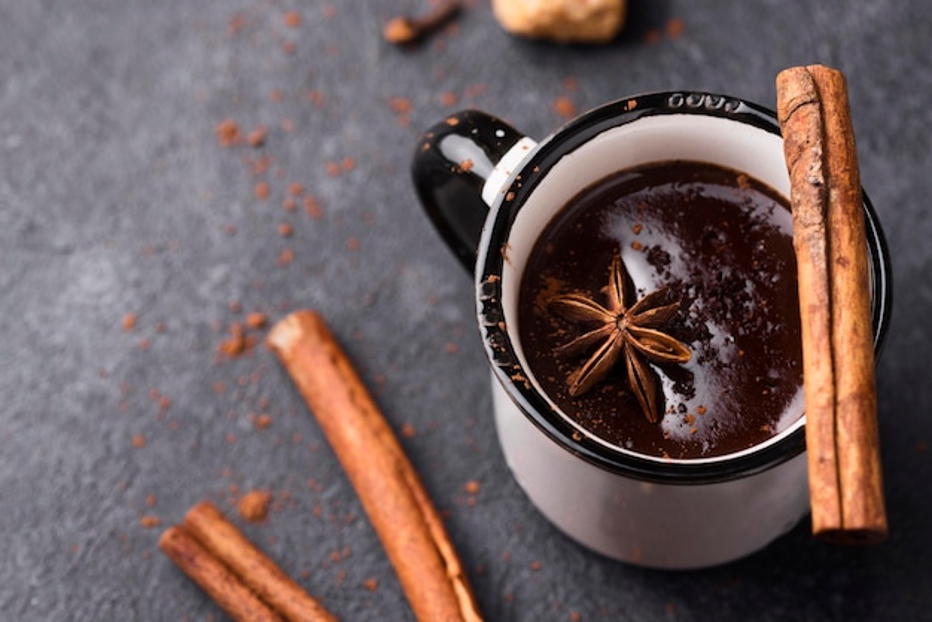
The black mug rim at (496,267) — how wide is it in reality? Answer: 0.079m
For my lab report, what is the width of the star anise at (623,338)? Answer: 0.029m
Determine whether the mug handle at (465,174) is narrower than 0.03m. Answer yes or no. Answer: Yes
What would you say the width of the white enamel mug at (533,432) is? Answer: 0.082m
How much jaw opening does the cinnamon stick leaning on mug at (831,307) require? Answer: 0.012m
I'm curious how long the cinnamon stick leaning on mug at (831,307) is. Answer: 0.085m
